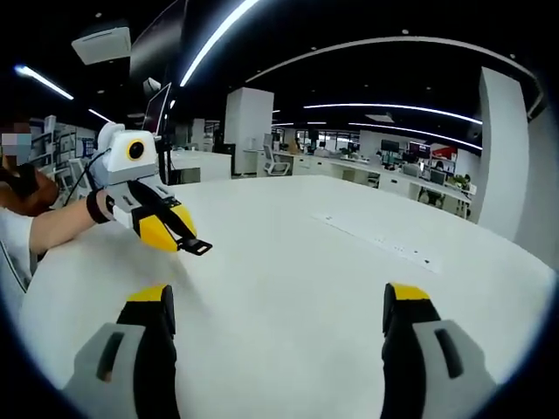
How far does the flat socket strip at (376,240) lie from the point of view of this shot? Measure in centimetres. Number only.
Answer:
30.4
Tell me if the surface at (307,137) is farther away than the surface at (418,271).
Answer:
yes
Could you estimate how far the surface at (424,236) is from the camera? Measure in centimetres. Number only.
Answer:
32.1
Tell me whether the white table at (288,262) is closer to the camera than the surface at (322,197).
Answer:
yes
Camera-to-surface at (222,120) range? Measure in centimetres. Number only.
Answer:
501.3
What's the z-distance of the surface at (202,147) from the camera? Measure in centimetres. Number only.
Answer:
511.7
